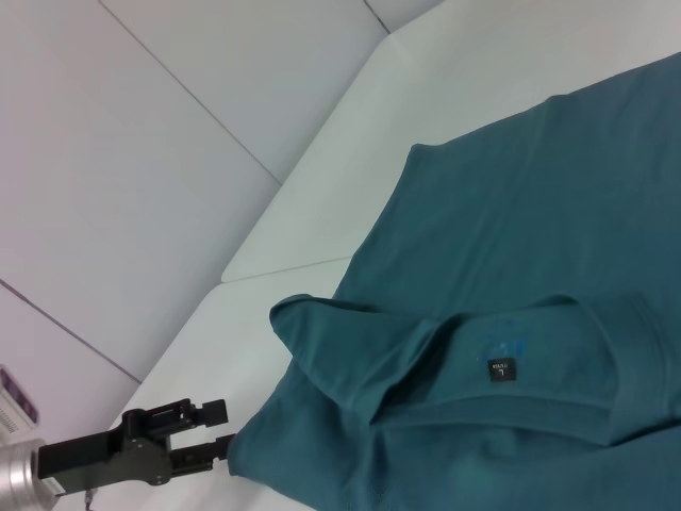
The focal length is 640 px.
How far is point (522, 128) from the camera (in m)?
0.61
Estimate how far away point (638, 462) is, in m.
0.31
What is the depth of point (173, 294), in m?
0.94
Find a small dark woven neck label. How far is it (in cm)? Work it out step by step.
Location: (500, 368)
Endpoints: (488, 369), (516, 369)
Size in pixels = 516 - 488 = 28 px
Physical size ~ 1.9 cm
Depth = focal length * physical size / size in pixels = 640 * 1.9 / 28 = 43.4 cm
